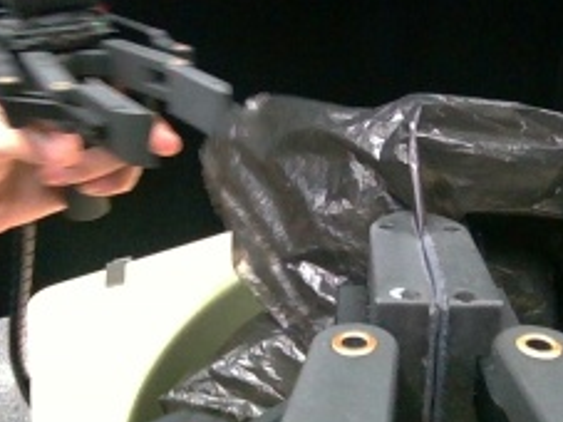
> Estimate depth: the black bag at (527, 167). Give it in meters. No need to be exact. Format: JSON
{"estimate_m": 0.12}
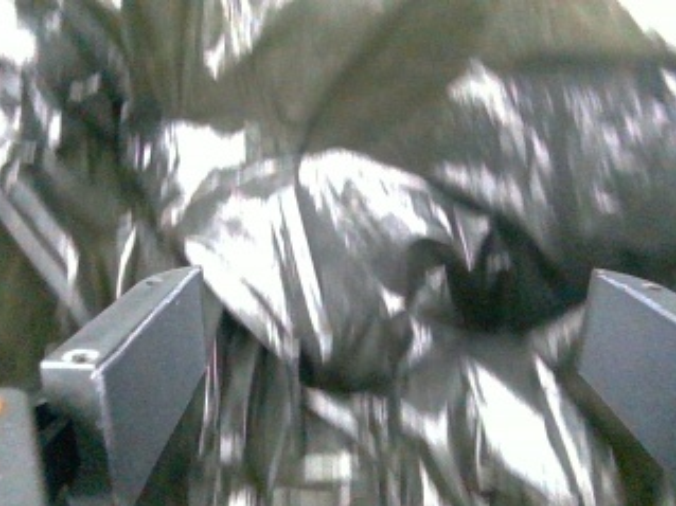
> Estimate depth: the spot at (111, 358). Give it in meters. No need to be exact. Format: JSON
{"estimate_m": 0.06}
